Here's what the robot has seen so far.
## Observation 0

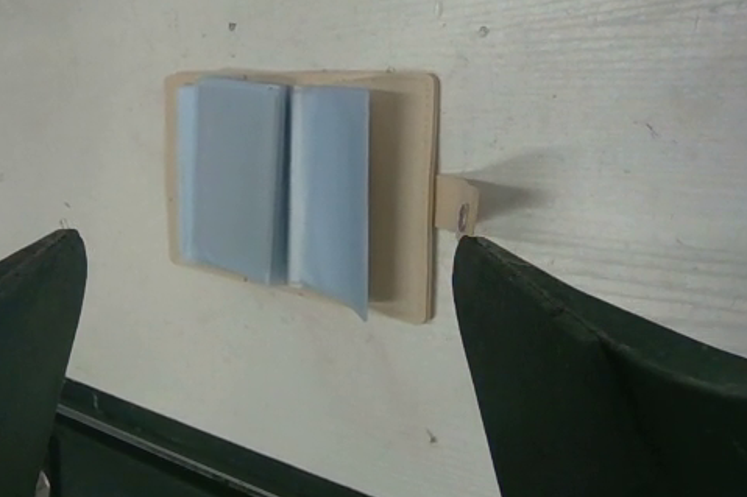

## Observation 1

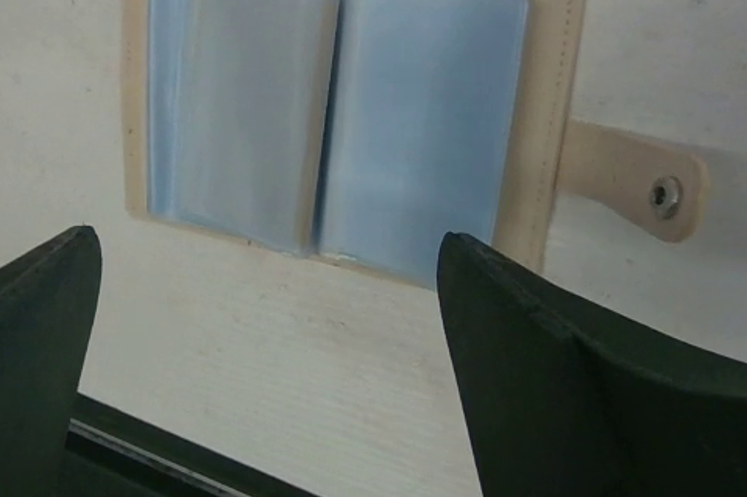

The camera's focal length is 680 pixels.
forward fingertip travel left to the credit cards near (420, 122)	6.5 cm
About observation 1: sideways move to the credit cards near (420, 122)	4.7 cm right
